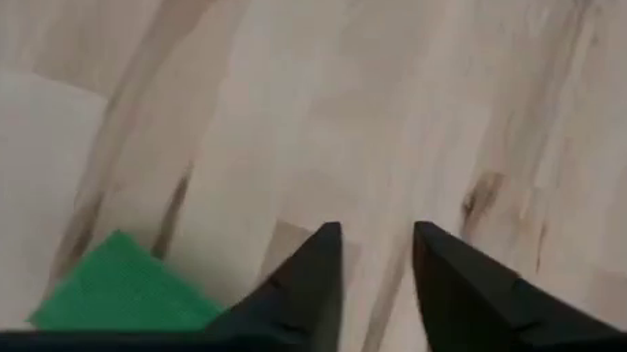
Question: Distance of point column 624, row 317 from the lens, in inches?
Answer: approx. 9.7 in

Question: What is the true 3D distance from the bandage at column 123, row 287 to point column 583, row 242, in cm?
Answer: approx. 23.3 cm

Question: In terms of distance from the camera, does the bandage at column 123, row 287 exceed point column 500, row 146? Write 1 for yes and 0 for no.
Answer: 0

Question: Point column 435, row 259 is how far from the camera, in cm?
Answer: approx. 8.5 cm

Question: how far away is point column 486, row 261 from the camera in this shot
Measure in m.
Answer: approx. 0.081 m

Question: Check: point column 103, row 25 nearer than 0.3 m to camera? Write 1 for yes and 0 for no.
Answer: 1

